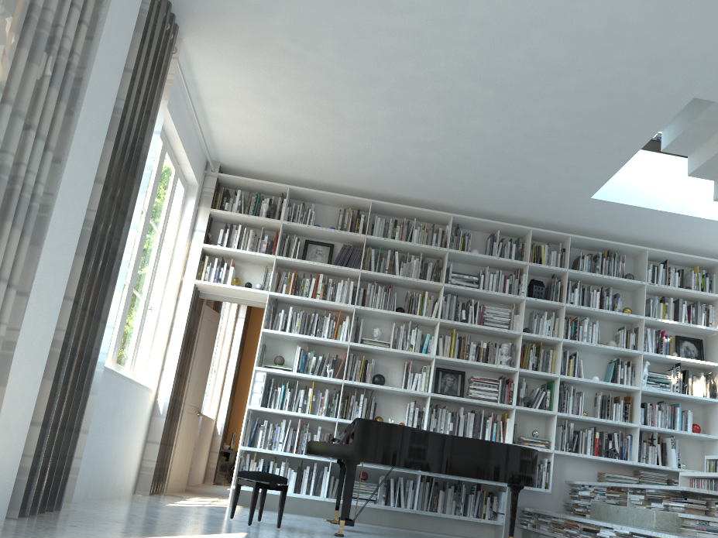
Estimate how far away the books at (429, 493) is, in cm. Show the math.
Endpoints: (431, 479), (426, 511)
True size ≈ 30.8 cm
Apparent size = sqrt((431 - 426)^2 + (511 - 479)^2) = 32 px
Focal length ≈ 690 px
Distance from the camera = focal length * true size / apparent size = 690 * 30.8 / 32 = 664.1 cm
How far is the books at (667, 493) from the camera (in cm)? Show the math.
Endpoints: (645, 493), (682, 495)
True size ≈ 27.9 cm
Apparent size = sqrt((682 - 645)^2 + (495 - 493)^2) = 37 px
Distance from the camera = focal length * true size / apparent size = 690 * 27.9 / 37 = 520.3 cm
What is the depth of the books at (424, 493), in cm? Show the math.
Endpoints: (424, 476), (422, 510)
True size ≈ 32.4 cm
Apparent size = sqrt((424 - 422)^2 + (510 - 476)^2) = 34 px
Distance from the camera = focal length * true size / apparent size = 690 * 32.4 / 34 = 657.5 cm
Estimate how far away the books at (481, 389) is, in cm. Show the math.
Endpoints: (468, 389), (498, 389)
True size ≈ 29.5 cm
Apparent size = 498 - 468 = 30 px
Distance from the camera = focal length * true size / apparent size = 690 * 29.5 / 30 = 678.5 cm
